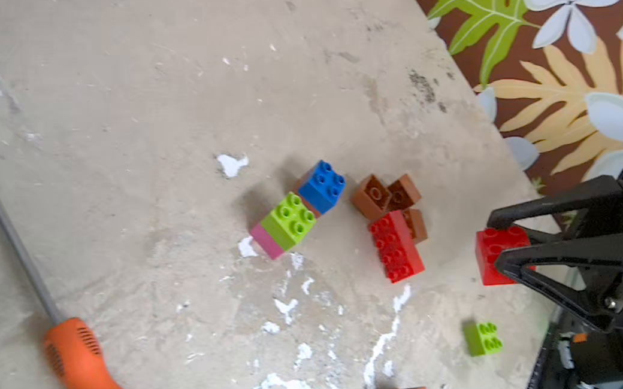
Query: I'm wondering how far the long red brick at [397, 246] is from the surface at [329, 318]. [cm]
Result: About 10.3 cm apart.
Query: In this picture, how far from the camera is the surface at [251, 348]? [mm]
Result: It's about 296 mm away.
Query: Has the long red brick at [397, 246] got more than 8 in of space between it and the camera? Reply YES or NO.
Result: YES
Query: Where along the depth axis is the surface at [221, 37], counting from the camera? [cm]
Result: Depth: 42.0 cm.
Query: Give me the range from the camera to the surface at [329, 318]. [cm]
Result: About 34.8 cm from the camera.
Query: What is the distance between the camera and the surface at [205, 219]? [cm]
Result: About 32.1 cm.
